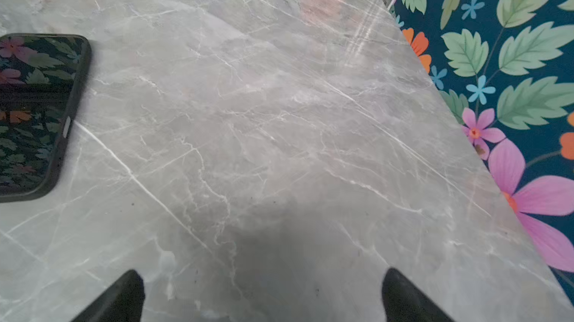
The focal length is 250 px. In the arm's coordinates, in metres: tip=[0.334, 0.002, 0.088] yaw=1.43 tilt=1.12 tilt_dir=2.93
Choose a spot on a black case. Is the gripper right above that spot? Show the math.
Black case: at (2, 119)
Going straight down, the gripper lands at: (239, 305)
Error right in the image ≈ -0.179 m
Error up in the image ≈ 0.107 m
Image right, in the arm's axes = (cos(yaw), sin(yaw)) = (cos(1.43), sin(1.43)) = (0.140, 0.990)
Image up, in the arm's axes = (-sin(yaw), cos(yaw)) = (-0.990, 0.140)
Move = error right × image right + error up × image up = -0.179 × (0.140, 0.990) + 0.107 × (-0.990, 0.140) = (-0.131, -0.162) m
Goal = tip + move = (0.334, 0.002) + (-0.131, -0.162) = (0.203, -0.160) m
Length of the move = √((-0.131)² + (-0.162)²) = 0.208 m
Lined up (within 0.02 m)? 0.208 ≥ 0.02, so no
